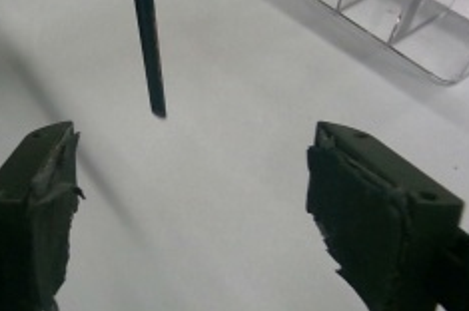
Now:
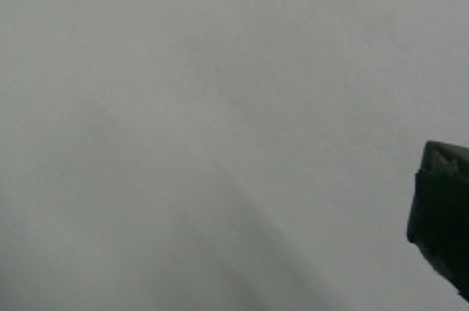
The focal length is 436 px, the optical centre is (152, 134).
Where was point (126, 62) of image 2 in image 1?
[157, 296]
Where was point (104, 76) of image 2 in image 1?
[137, 310]
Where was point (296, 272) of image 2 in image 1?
out of view
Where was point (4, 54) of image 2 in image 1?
hidden
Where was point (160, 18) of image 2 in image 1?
[187, 251]
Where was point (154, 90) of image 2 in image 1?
out of view
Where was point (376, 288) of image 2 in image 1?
out of view
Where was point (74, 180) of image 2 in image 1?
out of view
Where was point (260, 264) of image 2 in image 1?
out of view
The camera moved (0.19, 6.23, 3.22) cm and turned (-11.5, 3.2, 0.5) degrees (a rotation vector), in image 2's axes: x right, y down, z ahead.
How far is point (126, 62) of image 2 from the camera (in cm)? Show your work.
Same point in image 1: (157, 296)
Lens distortion: small
Without the rotation = (157, 296) rotated by (11.5, -3.2, -0.5) degrees = (134, 202)
Disparity in y = 202 - 62 = 140 px
Pixels from centre = 202 - 134 = 68 px
Depth = (focal length · move down - pixels from centre · move ahead) / disparity = (436 · 6.23 - 68 · 3.22) / 140 = (2716.28 - 218.96) / 140 = 2497.32 / 140 = 17.8 cm
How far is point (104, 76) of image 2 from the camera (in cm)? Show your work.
Same point in image 1: (137, 310)
Lens distortion: small
Without the rotation = (137, 310) rotated by (11.5, -3.2, -0.5) degrees = (115, 215)
Disparity in y = 215 - 76 = 139 px
Pixels from centre = 215 - 134 = 81 px
Depth = (focal length · move down - pixels from centre · move ahead) / disparity = (436 · 6.23 - 81 · 3.22) / 139 = (2716.28 - 260.82) / 139 = 2455.46 / 139 = 17.7 cm
